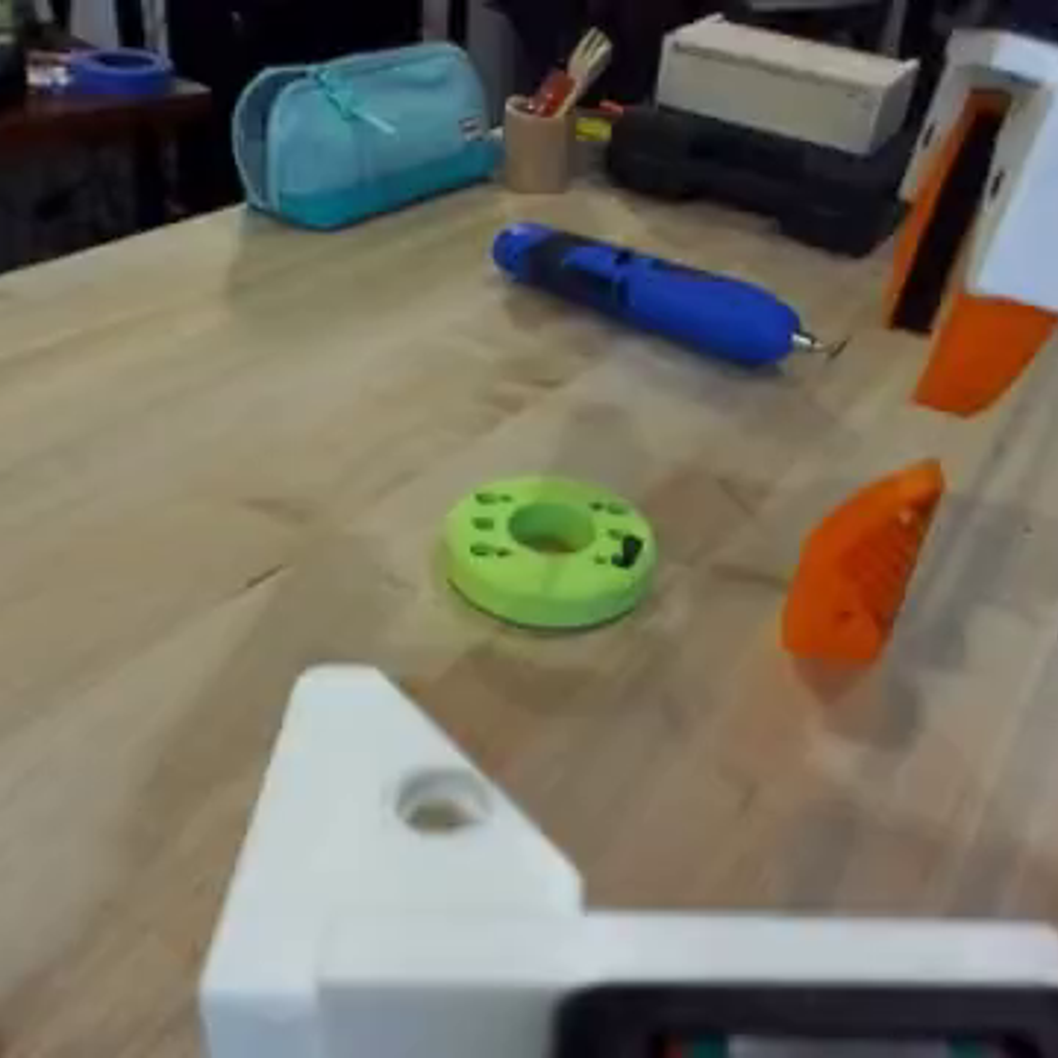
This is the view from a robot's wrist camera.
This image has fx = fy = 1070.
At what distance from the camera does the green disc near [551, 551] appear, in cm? ~46.9 cm
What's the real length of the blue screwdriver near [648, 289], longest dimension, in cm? ~22.1 cm
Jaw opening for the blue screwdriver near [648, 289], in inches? ~1.8 in
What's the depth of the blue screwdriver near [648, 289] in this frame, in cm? ~64.5 cm
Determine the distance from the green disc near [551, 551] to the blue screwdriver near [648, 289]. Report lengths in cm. ~24.1 cm
